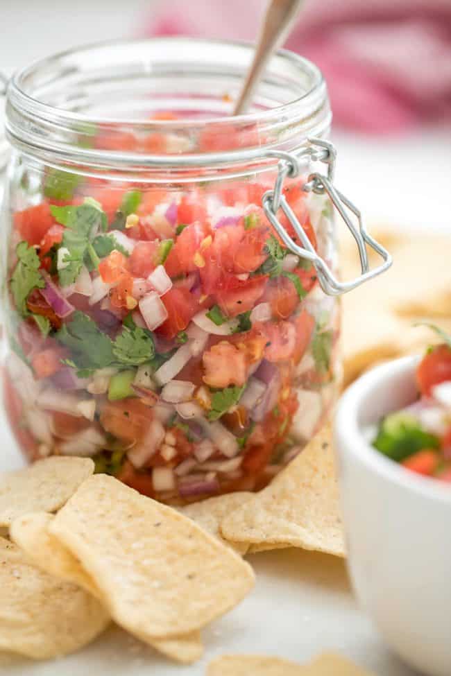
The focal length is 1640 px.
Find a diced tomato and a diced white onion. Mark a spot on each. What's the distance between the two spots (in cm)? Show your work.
Diced tomato: at (186, 250), depth ≈ 49.0 cm
Diced white onion: at (213, 326), depth ≈ 49.7 cm
Gap across the image ≈ 2.4 cm
Depth gap = 49.7 - 49.0 = 0.7 cm
Distance = √(gap across the image² + depth gap²) = √(2.4² + 0.7²) = 2.5 cm
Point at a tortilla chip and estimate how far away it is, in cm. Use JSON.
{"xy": [149, 560], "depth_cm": 47.0}
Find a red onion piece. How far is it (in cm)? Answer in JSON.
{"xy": [55, 297], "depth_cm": 50.6}
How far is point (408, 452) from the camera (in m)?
0.432
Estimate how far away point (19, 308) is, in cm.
51.9
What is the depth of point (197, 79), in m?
0.598
